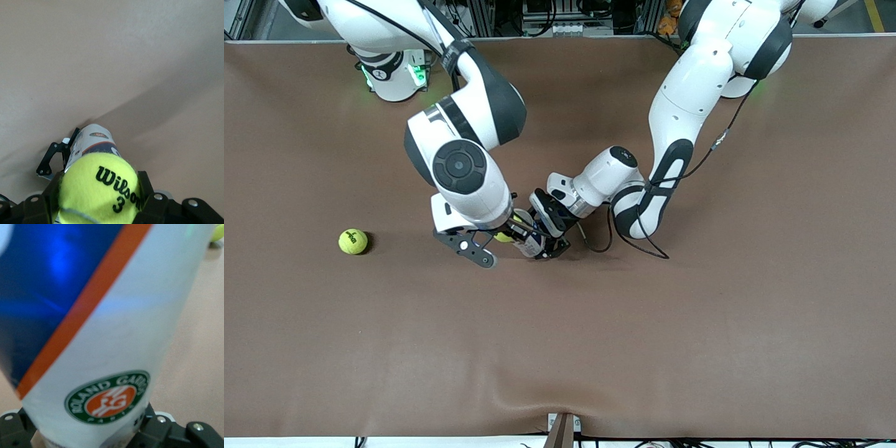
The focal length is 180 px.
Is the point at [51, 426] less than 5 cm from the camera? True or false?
False.
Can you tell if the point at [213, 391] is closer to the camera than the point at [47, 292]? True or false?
False.
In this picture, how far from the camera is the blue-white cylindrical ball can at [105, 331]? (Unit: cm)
5.2
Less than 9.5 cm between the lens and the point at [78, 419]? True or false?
True.
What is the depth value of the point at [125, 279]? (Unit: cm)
5.0
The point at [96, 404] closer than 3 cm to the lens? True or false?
False.
